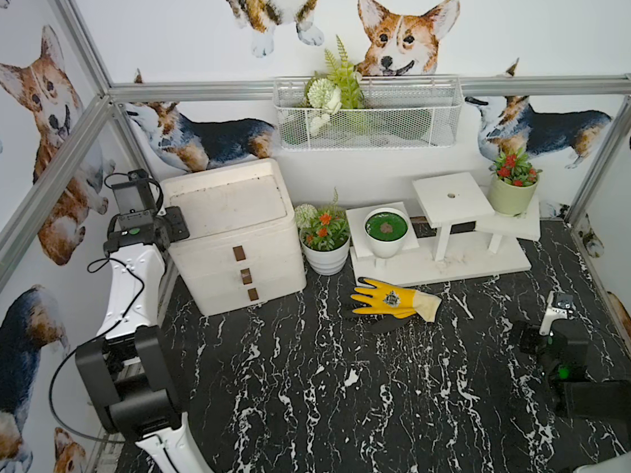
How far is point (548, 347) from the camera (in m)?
0.77
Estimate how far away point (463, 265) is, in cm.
112.6
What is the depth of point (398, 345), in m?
0.99
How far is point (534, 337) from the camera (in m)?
0.86
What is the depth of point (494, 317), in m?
1.04
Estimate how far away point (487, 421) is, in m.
0.88
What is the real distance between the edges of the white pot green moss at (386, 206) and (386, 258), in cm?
11.6
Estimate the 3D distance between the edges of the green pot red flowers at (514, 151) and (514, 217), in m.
0.17
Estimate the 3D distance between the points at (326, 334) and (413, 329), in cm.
21.1
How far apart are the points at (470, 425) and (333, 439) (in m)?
0.28
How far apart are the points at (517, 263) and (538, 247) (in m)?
0.10
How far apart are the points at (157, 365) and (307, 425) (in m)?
0.45
